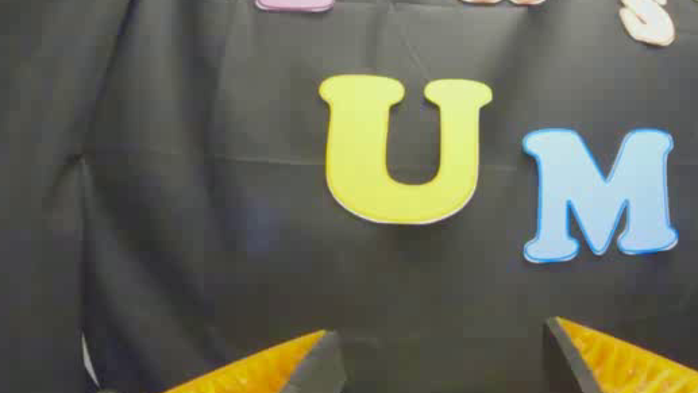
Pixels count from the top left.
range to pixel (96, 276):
31.6 in
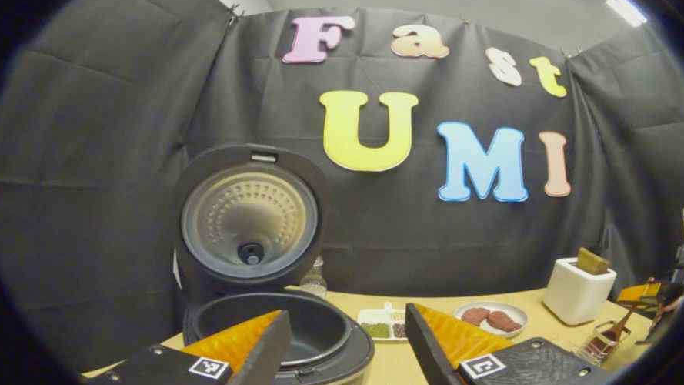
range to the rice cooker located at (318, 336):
13.0 in
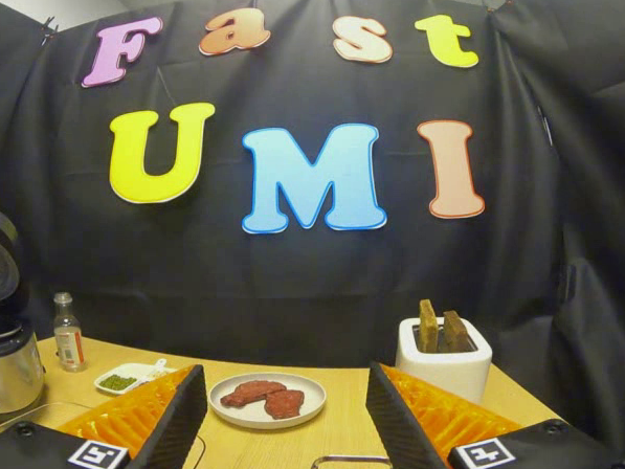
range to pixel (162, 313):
31.8 in
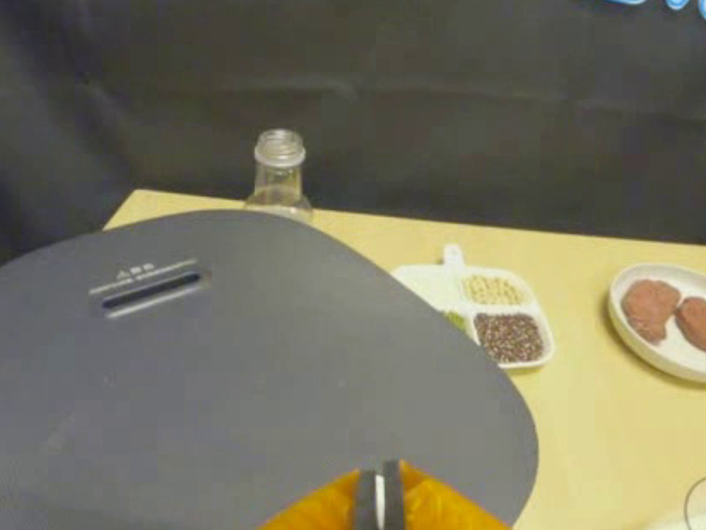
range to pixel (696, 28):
22.9 in
